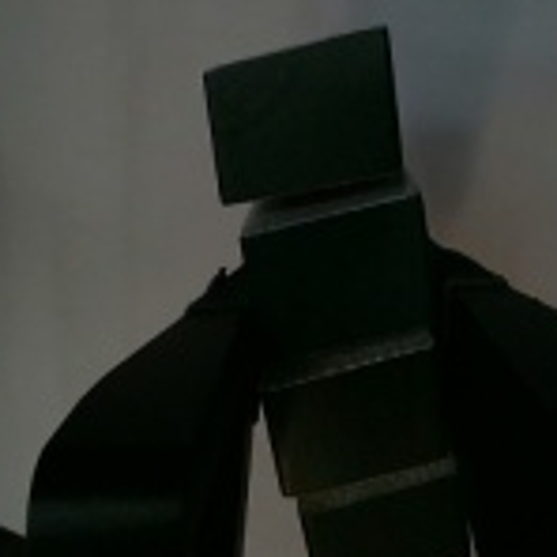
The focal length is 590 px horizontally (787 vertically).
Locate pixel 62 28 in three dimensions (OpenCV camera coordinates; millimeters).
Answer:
(-93, -81, 253)

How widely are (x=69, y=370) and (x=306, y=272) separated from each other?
0.216 metres

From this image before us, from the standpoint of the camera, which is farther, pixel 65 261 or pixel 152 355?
pixel 65 261

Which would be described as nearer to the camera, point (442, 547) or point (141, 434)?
point (141, 434)

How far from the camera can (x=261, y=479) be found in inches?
10.58

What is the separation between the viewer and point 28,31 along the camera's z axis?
0.259 m

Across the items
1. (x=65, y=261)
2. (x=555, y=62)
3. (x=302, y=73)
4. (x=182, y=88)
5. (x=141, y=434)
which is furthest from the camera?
(x=65, y=261)

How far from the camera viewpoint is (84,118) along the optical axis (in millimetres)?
259

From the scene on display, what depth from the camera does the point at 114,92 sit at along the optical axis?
9.87 inches

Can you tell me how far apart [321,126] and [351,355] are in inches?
1.30

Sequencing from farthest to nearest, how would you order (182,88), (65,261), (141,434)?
1. (65,261)
2. (182,88)
3. (141,434)

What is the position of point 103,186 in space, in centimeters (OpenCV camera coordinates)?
(-7.7, -3.1, 26.4)

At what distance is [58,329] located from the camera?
293 millimetres

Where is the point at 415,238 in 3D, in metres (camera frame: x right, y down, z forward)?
(0.026, -0.006, 0.108)

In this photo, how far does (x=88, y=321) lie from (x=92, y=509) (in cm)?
22.2

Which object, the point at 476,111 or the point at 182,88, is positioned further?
the point at 182,88

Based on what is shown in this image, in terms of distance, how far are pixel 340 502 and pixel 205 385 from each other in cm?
4.4

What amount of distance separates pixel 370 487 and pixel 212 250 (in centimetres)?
14.6

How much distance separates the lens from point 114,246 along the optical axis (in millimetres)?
269

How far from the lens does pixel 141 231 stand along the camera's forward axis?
0.263 meters

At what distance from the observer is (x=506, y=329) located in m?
0.096

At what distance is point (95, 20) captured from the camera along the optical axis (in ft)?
0.807
